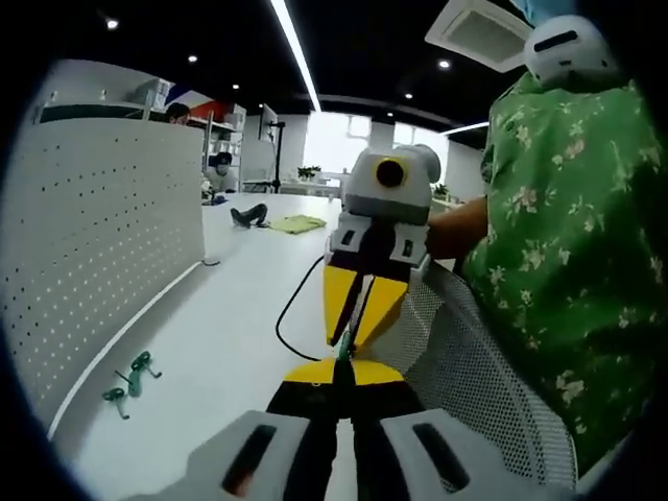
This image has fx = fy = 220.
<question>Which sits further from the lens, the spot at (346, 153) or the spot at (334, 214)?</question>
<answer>the spot at (346, 153)</answer>
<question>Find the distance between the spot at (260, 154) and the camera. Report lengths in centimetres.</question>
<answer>458 centimetres</answer>
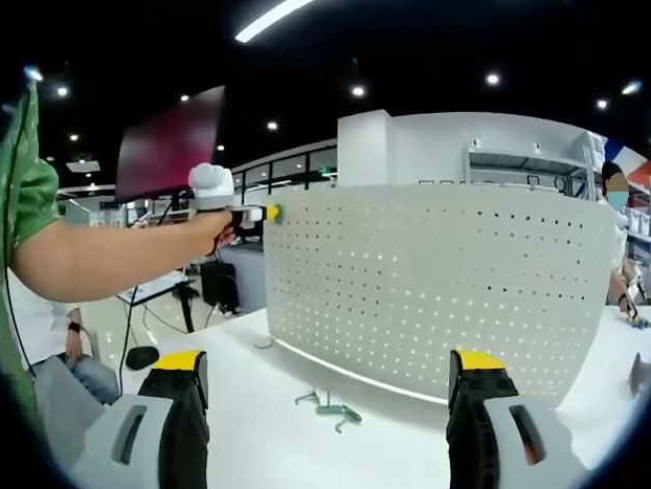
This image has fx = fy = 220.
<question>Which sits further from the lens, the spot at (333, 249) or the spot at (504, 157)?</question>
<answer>the spot at (504, 157)</answer>
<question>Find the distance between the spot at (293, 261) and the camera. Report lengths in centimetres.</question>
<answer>46 centimetres</answer>
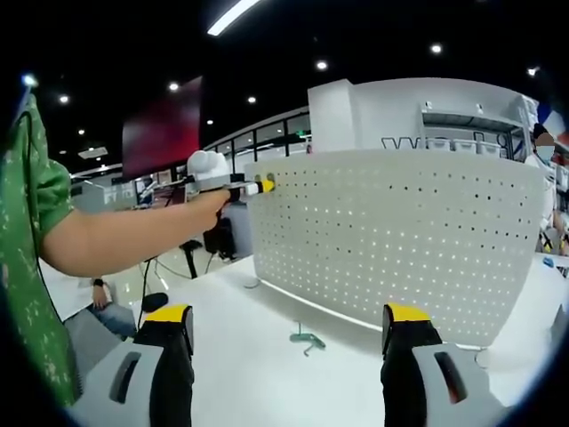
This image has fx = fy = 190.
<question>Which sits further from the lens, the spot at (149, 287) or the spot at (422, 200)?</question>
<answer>the spot at (149, 287)</answer>
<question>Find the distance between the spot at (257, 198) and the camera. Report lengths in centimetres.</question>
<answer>51 centimetres</answer>
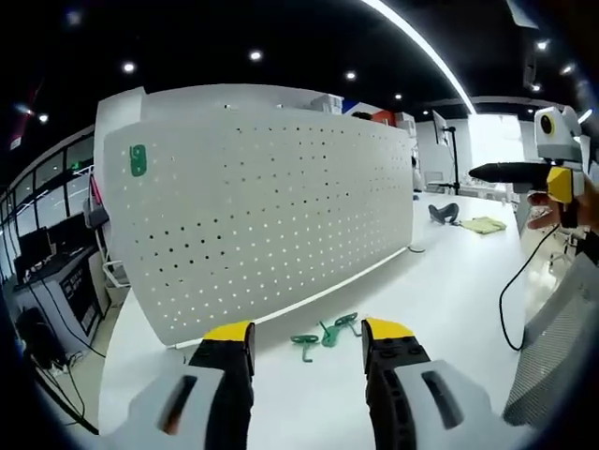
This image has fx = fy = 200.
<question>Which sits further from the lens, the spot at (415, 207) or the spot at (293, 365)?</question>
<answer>the spot at (415, 207)</answer>
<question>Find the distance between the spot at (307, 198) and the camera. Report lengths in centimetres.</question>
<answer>35 centimetres</answer>
